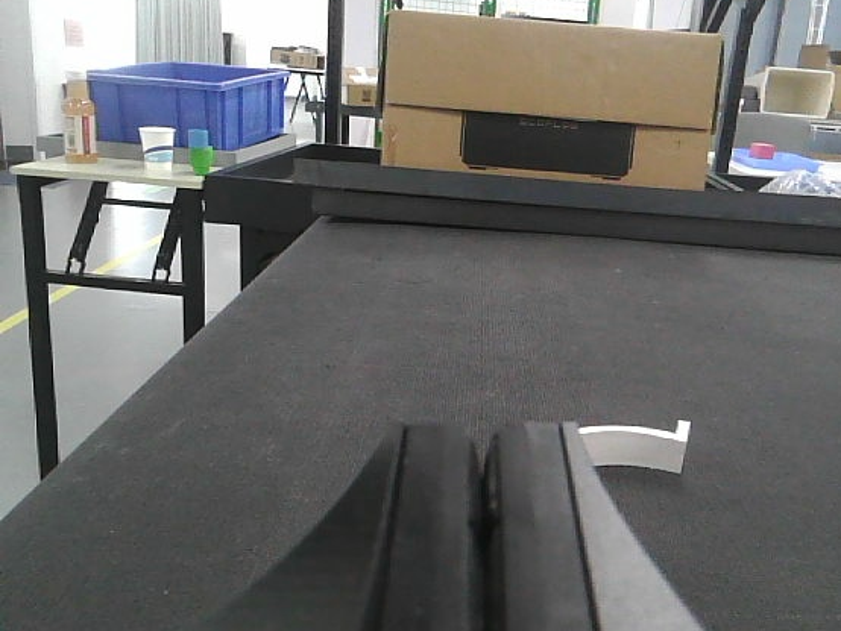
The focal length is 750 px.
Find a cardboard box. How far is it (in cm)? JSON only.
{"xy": [547, 87], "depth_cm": 100.7}
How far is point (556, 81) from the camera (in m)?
1.006
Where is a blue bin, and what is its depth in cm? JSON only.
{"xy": [190, 100], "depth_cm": 152.3}
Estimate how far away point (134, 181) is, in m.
1.408
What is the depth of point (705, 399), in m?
0.562
